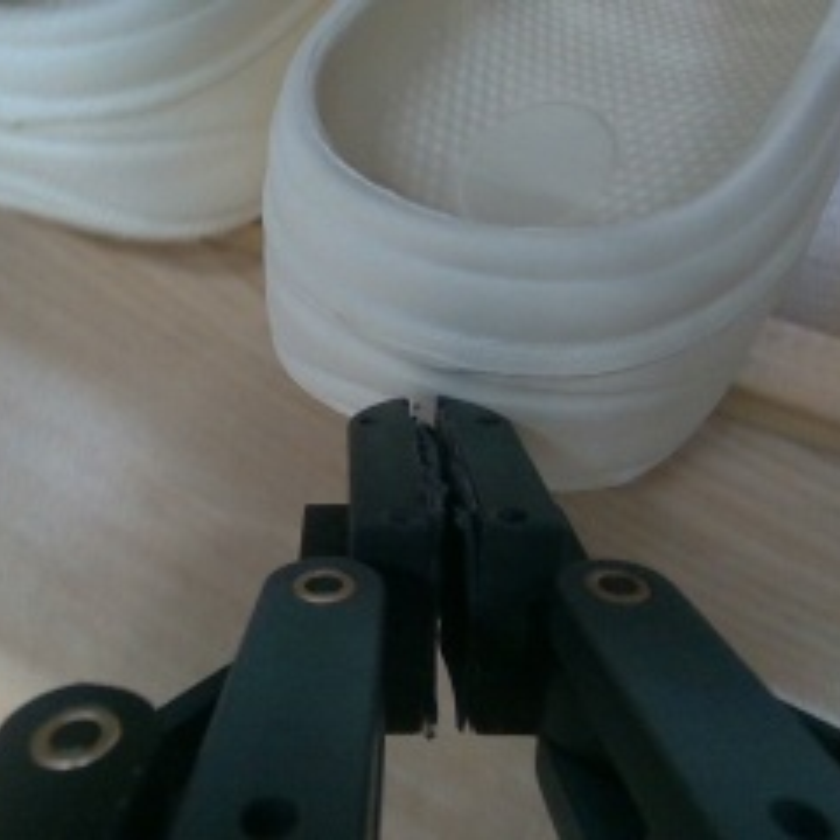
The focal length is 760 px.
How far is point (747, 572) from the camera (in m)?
0.13
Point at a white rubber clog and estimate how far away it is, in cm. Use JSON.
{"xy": [554, 169], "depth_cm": 12.7}
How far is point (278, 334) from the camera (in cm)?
14.2
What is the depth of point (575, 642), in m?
0.07
